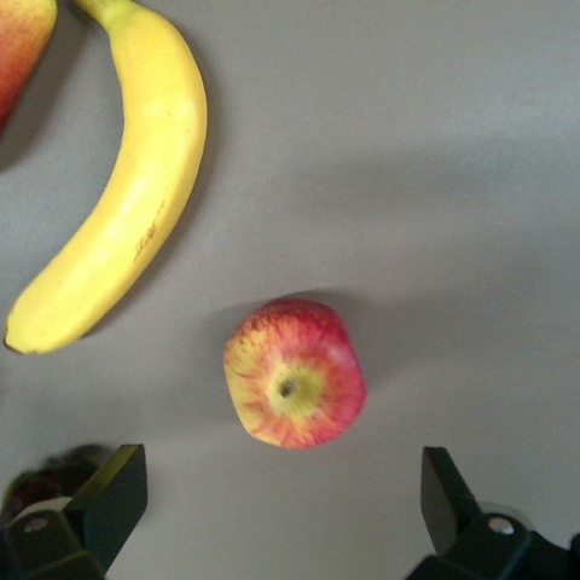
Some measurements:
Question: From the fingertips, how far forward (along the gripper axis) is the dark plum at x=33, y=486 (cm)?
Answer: ~7.8 cm

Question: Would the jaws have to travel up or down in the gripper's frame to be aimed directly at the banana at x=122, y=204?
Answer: up

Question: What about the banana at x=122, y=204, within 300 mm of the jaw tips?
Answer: yes

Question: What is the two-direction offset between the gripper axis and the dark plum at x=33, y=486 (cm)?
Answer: left 13.8 cm, then down 4.6 cm

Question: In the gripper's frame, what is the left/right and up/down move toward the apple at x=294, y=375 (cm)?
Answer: right 0.2 cm, then up 2.1 cm

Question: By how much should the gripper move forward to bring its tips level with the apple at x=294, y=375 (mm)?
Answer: ~53 mm

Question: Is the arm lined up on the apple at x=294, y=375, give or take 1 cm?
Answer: no

